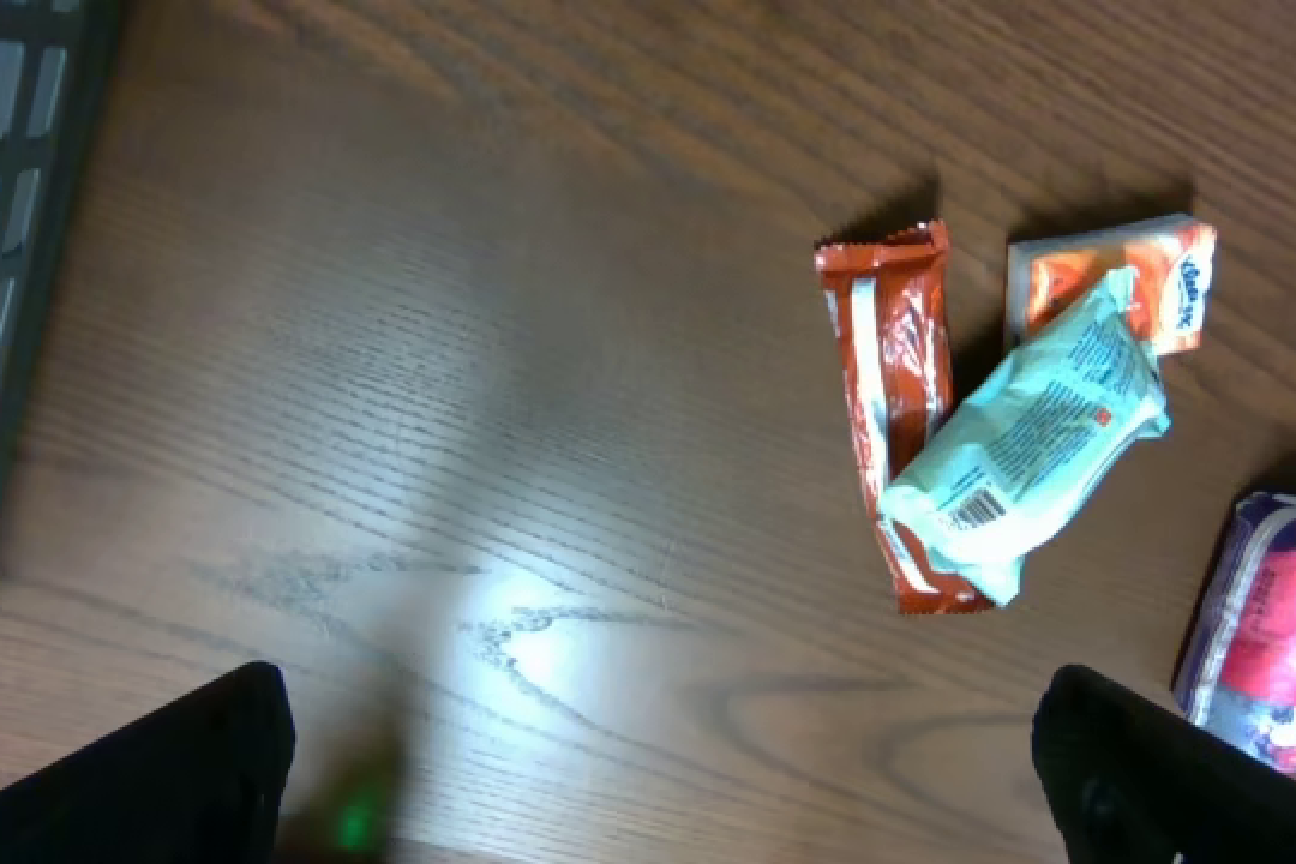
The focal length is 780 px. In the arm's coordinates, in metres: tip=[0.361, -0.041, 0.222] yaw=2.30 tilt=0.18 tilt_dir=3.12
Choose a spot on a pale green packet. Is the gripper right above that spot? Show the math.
Pale green packet: at (987, 493)
Where the gripper would land: (587, 332)
Gap right in the image: about 0.146 m
Gap up in the image: about -0.050 m
Image right, in the arm's axes = (cos(yaw), sin(yaw)) = (cos(2.30), sin(2.30)) = (-0.666, 0.746)
Image up, in the arm's axes = (-sin(yaw), cos(yaw)) = (-0.746, -0.666)
Move = gap right * image right + gap up * image up = 0.146 * (-0.666, 0.746) + (-0.050) * (-0.746, -0.666) = (-0.060, 0.142) m
New position = tip + move = (0.361, -0.041) + (-0.060, 0.142) = (0.301, 0.101) m
Distance to move = sqrt((-0.060)^2 + 0.142^2) = 0.154 m
Lined up (within 0.02 m)? 0.154 >= 0.02, so no
